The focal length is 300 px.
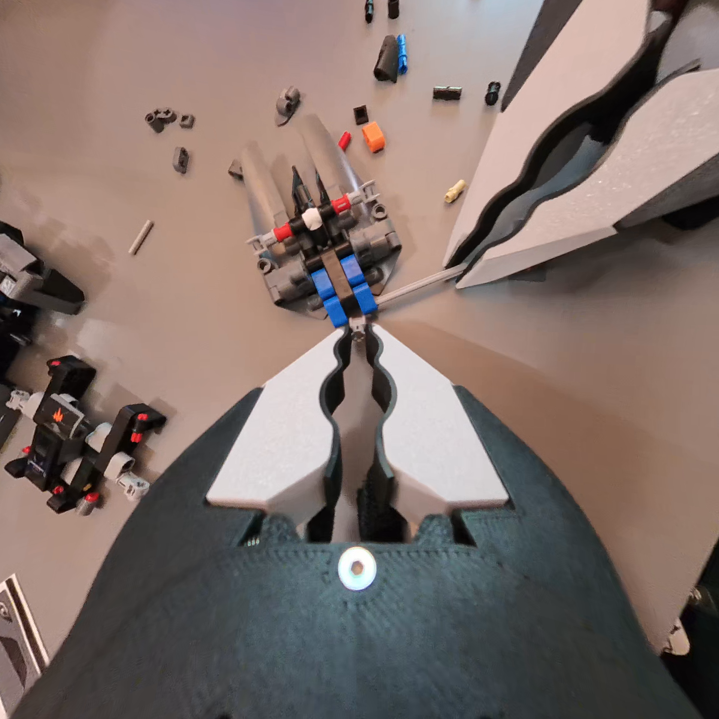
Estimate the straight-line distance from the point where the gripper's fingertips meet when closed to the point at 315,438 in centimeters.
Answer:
8.3

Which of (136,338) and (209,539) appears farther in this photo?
(136,338)

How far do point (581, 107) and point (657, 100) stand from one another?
19 mm

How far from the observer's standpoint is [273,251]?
0.521 ft

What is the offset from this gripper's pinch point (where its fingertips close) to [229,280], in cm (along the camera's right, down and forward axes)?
(-7.7, -3.1, 2.7)

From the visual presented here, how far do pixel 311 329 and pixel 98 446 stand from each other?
5.08 inches

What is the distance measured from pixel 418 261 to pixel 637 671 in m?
0.155

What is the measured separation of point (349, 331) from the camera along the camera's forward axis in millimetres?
126

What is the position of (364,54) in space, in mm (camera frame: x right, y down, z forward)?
(3, -190, 188)

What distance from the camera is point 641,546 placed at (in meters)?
0.130

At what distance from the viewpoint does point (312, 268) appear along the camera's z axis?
0.151 metres

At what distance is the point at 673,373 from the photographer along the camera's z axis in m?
0.138

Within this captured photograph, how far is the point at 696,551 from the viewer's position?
0.417 feet

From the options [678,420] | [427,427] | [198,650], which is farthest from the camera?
[678,420]

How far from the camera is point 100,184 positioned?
202 millimetres

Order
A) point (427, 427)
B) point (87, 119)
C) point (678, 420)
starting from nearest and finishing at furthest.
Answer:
point (427, 427), point (678, 420), point (87, 119)

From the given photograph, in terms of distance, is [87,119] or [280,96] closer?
[280,96]

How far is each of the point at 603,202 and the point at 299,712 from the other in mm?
146

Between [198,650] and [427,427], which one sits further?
[427,427]

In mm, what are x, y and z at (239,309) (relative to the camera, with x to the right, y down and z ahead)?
(-69, -29, 175)

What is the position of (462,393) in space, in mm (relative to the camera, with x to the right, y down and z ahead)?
(31, 10, 92)

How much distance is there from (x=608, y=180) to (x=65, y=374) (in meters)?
0.261

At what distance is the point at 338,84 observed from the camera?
0.615ft

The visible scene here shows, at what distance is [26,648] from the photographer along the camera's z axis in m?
0.162

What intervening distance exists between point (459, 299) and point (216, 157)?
177mm

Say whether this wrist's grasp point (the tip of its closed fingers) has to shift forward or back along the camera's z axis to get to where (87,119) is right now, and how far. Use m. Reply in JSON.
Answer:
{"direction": "forward", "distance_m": 0.060}

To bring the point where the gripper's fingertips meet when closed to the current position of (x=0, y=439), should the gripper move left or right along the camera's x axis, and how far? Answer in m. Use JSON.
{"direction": "left", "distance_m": 0.215}
